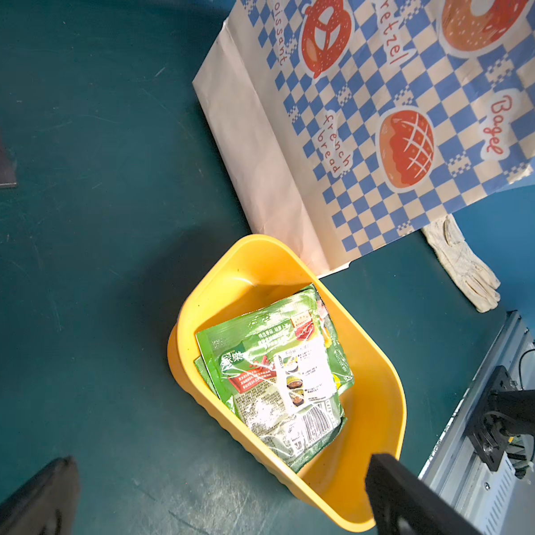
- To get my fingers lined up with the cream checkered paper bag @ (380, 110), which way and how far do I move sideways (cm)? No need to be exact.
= 12 to the right
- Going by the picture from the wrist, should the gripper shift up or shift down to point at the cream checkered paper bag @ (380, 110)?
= up
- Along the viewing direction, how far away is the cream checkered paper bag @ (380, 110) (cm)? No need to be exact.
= 24
